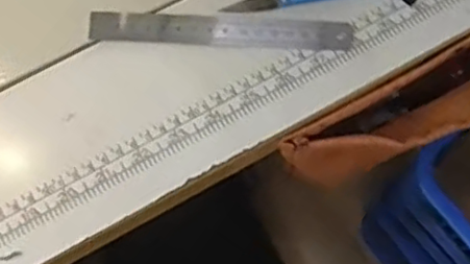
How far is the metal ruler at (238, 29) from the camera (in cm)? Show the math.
Edge pixels: (89, 24), (355, 36)
Physical size ≈ 17.4 cm
Size in the image = √((355 − 89)² + (36 − 24)²) = 266 px
Focal length ≈ 660 px
Depth = focal length × physical size / size in the image = 660 × 17.4 / 266 = 43.2 cm
